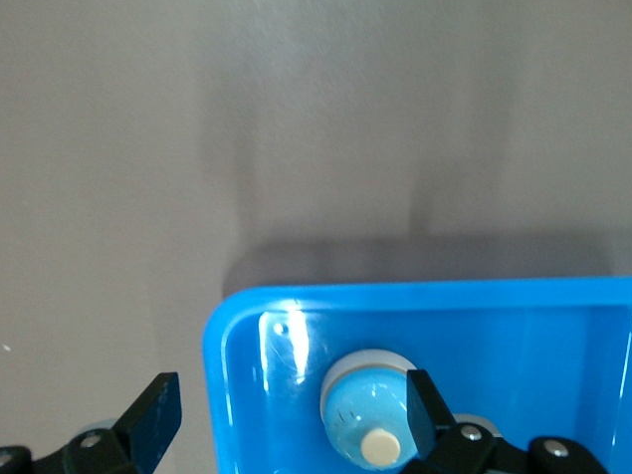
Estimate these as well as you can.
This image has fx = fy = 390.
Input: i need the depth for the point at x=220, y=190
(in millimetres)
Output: ~216 mm.
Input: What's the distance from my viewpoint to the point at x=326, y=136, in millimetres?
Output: ~206 mm.
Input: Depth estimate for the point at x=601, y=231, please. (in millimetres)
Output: ~210 mm.
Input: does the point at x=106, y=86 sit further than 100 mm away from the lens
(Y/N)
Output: Y.
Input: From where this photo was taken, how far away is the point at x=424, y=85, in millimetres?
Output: ~197 mm.
